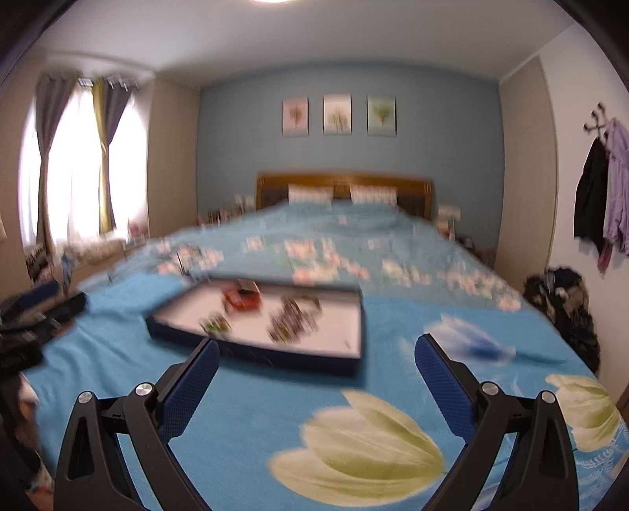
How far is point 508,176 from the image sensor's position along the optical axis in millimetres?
1735

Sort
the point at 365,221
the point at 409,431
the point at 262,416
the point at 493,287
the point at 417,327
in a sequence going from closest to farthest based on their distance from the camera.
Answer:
the point at 409,431 < the point at 262,416 < the point at 417,327 < the point at 493,287 < the point at 365,221

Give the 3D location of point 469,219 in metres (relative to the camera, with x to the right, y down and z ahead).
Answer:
(1.595, -0.543, 2.103)

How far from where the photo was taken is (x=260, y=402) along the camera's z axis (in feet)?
0.68

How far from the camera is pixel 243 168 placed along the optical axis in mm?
2501

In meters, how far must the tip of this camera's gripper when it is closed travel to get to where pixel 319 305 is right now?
0.26

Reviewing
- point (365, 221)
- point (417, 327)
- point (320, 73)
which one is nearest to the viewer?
point (417, 327)

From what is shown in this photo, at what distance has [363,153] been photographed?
2.17 metres

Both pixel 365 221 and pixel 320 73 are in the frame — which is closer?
pixel 365 221

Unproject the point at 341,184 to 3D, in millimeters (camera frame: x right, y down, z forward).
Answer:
(245, -858, 2242)

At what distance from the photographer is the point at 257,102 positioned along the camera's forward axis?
219.9 cm

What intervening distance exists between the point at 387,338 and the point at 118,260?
2430 millimetres

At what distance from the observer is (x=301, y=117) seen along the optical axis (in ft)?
7.12

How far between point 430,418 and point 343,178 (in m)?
2.31

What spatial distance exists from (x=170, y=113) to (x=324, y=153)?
1.88 m

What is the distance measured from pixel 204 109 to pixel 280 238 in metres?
2.68

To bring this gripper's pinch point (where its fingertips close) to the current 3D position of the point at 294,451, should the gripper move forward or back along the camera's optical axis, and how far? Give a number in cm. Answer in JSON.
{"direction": "forward", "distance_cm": 2.7}

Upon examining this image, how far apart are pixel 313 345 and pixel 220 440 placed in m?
0.17

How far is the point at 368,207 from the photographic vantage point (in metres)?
1.96

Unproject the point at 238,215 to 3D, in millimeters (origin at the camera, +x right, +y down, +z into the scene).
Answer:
(-882, -642, 2617)

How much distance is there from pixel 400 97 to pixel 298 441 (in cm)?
270.0

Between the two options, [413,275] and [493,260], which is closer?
[413,275]

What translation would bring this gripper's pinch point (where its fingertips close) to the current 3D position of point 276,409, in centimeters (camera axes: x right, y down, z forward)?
(-3.8, 9.2, 7.0)

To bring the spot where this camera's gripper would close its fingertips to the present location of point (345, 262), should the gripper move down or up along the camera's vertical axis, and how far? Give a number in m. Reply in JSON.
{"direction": "up", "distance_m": 0.072}

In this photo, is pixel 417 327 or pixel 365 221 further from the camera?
pixel 365 221

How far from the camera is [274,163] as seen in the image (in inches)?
94.70

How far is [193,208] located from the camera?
274.2cm
